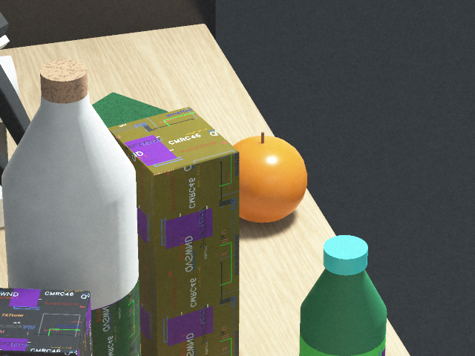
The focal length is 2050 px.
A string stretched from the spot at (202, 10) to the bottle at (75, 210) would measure 0.77 m.
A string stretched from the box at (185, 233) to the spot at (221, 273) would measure 0.05 m.
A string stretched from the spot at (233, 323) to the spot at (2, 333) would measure 0.29 m.
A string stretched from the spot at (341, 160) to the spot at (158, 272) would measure 2.26 m.
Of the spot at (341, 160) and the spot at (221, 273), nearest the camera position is the spot at (221, 273).
